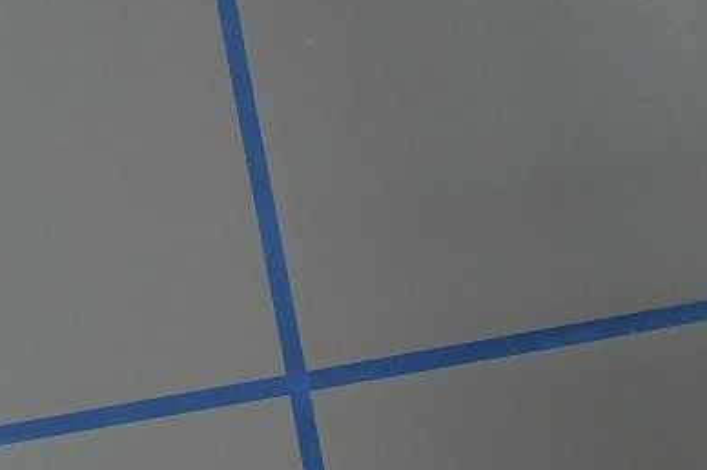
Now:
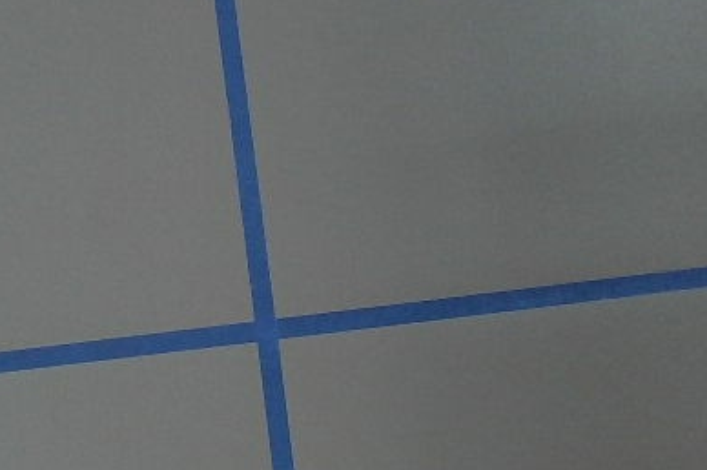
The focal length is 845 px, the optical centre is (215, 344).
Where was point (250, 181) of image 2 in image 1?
[274, 239]
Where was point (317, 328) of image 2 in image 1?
[348, 378]
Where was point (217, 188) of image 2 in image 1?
[243, 249]
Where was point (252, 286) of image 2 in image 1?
[282, 341]
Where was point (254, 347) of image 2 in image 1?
[287, 400]
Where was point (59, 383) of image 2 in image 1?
[103, 444]
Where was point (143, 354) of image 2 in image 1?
[180, 412]
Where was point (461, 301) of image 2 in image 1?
[489, 344]
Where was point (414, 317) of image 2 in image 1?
[443, 363]
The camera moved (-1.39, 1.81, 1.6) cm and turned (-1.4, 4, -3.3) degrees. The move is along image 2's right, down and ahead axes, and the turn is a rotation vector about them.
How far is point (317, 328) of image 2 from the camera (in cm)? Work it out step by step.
Same point in image 1: (348, 378)
Lens distortion: small
With the camera's turn undone = (348, 378) rotated by (1.4, -4, 3.3) degrees = (286, 363)
Parallax in y = 363 - 328 = 35 px
Pixels from centre = 363 - 344 = 19 px
Depth = (focal length * move down - pixels from centre * move ahead) / parallax = (845 * 1.81 - 19 * 1.6) / 35 = (1529.45 - 30.4) / 35 = 1499.05 / 35 = 42.8 cm
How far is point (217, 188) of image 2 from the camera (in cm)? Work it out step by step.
Same point in image 1: (243, 249)
Lens distortion: small
With the camera's turn undone = (243, 249) rotated by (1.4, -4, 3.3) degrees = (190, 228)
Parallax in y = 228 - 188 = 40 px
Pixels from centre = 228 - 344 = -116 px
Depth = (focal length * move down - pixels from centre * move ahead) / parallax = (845 * 1.81 - (-116) * 1.6) / 40 = (1529.45 - (-185.6)) / 40 = 1715.05 / 40 = 42.9 cm
